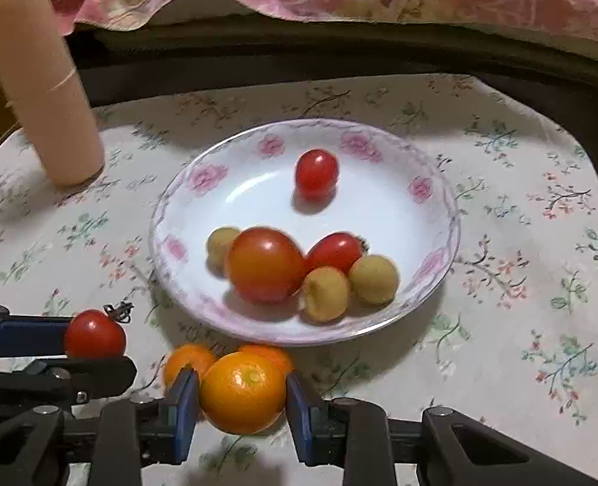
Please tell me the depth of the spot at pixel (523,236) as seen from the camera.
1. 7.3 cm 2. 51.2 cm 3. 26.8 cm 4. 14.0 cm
3.
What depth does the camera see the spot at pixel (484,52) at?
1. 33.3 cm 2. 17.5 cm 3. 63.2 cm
1.
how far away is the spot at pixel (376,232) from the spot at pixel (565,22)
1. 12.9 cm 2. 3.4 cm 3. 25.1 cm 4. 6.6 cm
3.
